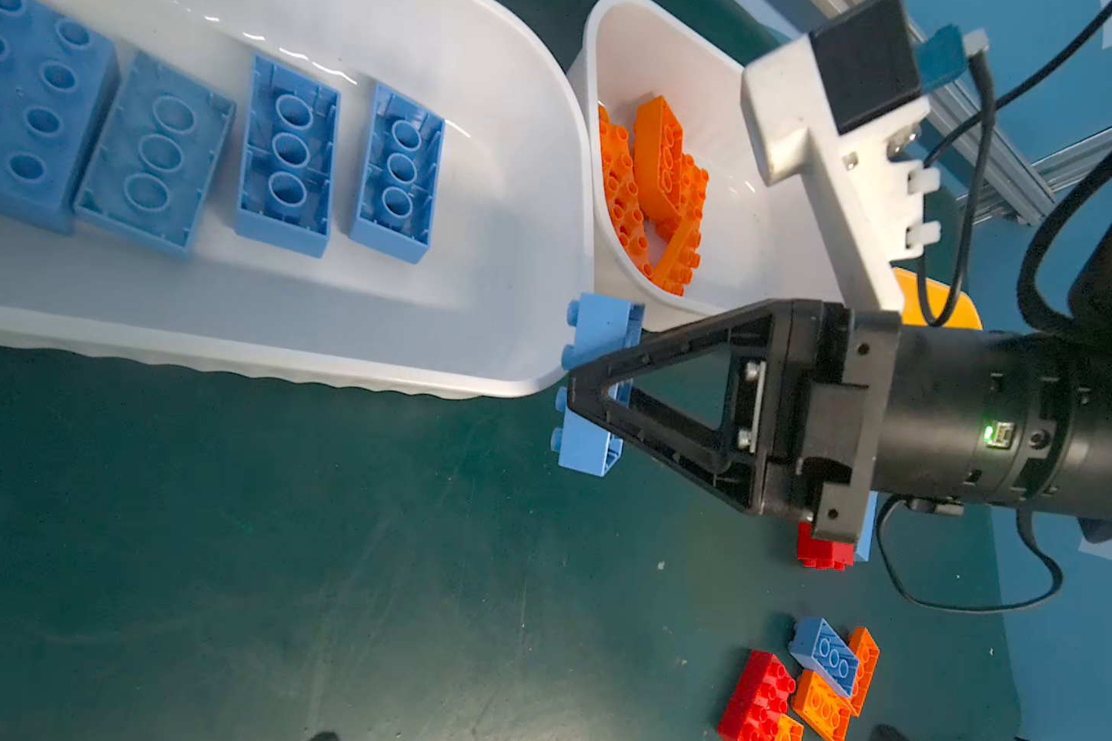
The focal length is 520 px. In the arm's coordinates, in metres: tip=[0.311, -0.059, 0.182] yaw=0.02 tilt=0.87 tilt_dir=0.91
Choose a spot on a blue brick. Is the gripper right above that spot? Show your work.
Blue brick: pixel (148, 178)
Spot straight below the gripper: (375, 613)
Error right in the image ~ -0.092 m
Error up in the image ~ 0.150 m
Image right, in the arm's axes = (cos(yaw), sin(yaw)) = (cos(0.02), sin(0.02)) = (1.000, 0.020)
Image up, in the arm's axes = (-sin(yaw), cos(yaw)) = (-0.020, 1.000)
Move = error right * image right + error up * image up = -0.092 * (1.000, 0.020) + 0.150 * (-0.020, 1.000) = (-0.095, 0.148) m
Target = tip + move = (0.311, -0.059) + (-0.095, 0.148) = (0.216, 0.089) m
Length of the move = sqrt((-0.095)**2 + 0.148**2) = 0.176 m
Lined up (within 0.02 m)? 0.176 >= 0.02, so no
